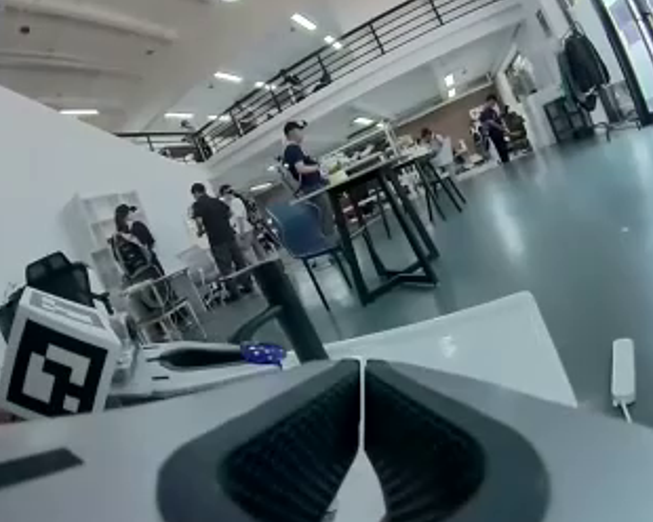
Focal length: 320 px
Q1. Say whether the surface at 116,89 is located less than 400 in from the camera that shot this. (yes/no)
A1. Yes.

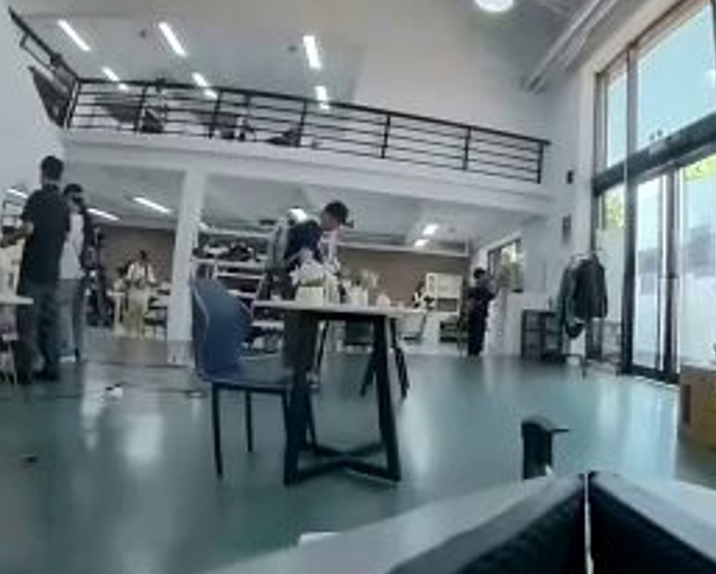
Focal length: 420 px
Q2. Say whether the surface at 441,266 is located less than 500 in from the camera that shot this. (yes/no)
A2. Yes.

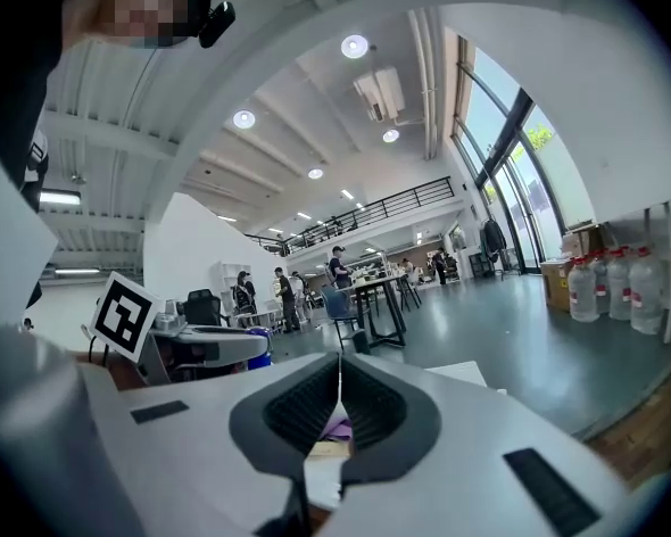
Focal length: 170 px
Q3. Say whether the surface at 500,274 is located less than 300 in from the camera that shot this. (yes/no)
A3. Yes.

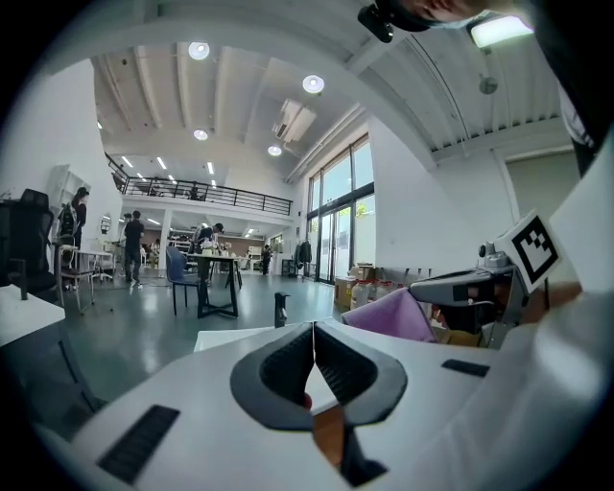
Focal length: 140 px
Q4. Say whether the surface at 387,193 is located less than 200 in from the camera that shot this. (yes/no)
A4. Yes.

